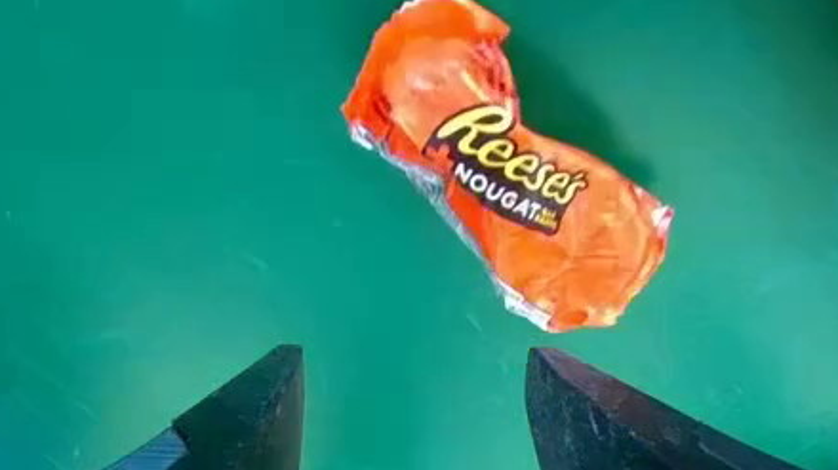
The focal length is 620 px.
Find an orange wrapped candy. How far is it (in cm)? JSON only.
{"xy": [507, 187], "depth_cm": 11.2}
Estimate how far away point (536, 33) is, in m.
0.118
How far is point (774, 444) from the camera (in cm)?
19.1
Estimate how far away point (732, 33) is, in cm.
11.3
